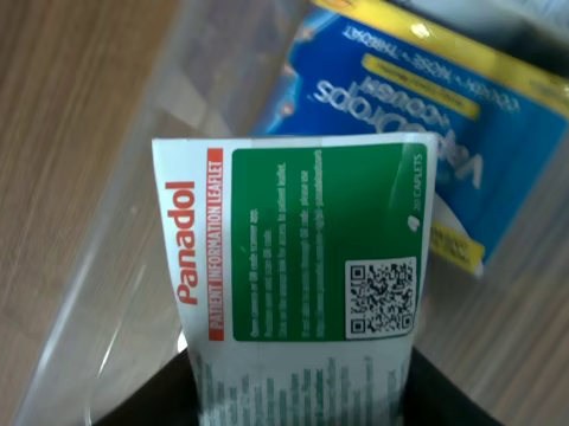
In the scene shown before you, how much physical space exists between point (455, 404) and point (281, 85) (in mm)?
135

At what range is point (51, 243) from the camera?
0.23m

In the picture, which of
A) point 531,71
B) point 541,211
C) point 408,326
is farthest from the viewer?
point 541,211

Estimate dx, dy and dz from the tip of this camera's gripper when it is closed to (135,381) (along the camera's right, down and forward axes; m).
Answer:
(-0.091, 0.066, 0.135)

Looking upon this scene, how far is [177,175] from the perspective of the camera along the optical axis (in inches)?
2.63

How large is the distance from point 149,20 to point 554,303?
0.25 metres

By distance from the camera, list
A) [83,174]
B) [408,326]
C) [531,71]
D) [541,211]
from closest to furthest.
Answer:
[408,326]
[531,71]
[541,211]
[83,174]

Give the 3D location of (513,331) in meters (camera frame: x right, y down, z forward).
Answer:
(0.112, 0.058, 0.181)

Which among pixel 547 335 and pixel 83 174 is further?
pixel 83 174

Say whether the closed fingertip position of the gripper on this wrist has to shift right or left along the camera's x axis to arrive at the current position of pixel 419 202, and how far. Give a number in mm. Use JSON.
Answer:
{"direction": "right", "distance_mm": 19}

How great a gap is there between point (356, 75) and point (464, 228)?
74 millimetres

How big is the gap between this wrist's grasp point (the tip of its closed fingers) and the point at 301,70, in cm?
11.2

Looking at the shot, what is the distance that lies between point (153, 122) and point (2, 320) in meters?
0.16

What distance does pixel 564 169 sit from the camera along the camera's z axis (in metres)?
0.17

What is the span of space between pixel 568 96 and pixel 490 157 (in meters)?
0.04

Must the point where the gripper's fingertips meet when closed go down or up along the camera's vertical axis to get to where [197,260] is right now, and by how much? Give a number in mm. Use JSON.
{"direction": "up", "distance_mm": 25}

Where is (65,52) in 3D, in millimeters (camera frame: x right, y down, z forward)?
(-121, -89, 219)

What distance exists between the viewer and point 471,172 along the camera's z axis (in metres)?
0.14

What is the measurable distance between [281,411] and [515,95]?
0.444ft

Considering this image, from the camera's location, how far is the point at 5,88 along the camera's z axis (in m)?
0.23

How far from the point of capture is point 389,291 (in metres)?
0.07

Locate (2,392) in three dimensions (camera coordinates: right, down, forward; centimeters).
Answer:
(-17.9, 11.5, 25.2)

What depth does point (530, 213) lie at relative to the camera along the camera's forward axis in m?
0.17

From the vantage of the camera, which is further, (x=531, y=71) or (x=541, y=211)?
(x=541, y=211)

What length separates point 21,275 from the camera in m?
0.24

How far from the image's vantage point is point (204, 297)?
0.225 ft

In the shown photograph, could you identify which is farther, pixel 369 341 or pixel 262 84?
pixel 262 84
